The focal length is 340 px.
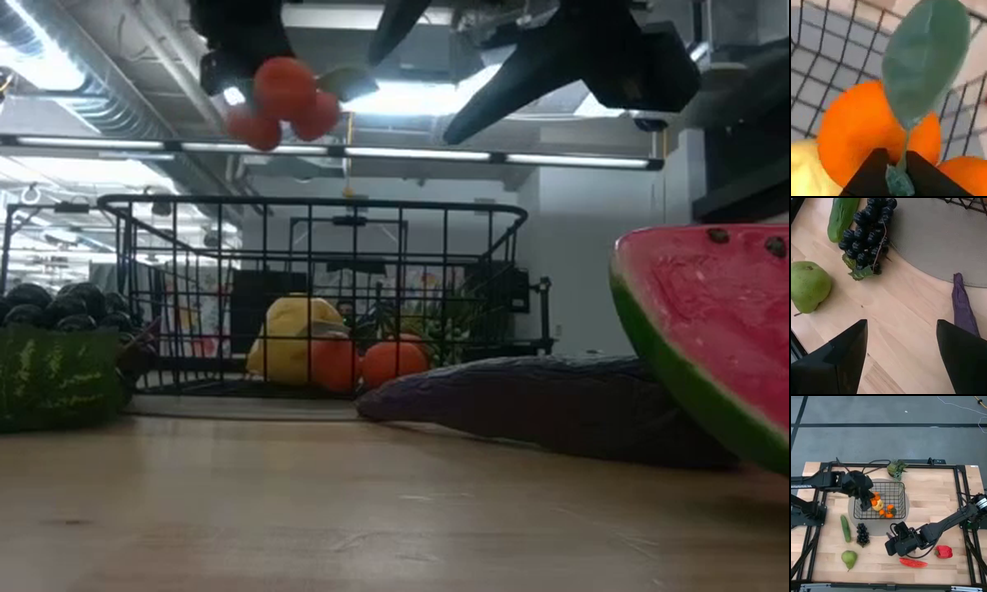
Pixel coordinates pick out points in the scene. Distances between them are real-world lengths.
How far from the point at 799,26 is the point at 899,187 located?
31.1 centimetres

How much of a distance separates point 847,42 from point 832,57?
0.027 m

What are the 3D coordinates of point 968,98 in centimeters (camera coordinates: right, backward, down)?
(9.0, -40.1, 0.0)

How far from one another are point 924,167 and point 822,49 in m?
0.313

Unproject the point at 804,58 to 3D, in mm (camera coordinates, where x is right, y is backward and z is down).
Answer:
(-94, -373, -43)

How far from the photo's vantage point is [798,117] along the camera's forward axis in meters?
0.346

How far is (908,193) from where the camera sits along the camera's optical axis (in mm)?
86

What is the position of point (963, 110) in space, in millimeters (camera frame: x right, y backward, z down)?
(81, -384, 14)

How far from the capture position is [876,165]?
8.9cm

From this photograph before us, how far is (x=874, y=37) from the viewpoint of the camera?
1.255 feet

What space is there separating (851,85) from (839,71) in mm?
21

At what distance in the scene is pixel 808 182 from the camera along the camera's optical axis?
0.246m

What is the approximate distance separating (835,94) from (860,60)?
50mm

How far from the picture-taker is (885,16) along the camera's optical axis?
420mm

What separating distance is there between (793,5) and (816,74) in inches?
3.64

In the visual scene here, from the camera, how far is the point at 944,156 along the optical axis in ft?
1.182

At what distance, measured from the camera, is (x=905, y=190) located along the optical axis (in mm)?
85

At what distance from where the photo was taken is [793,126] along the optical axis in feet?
1.120
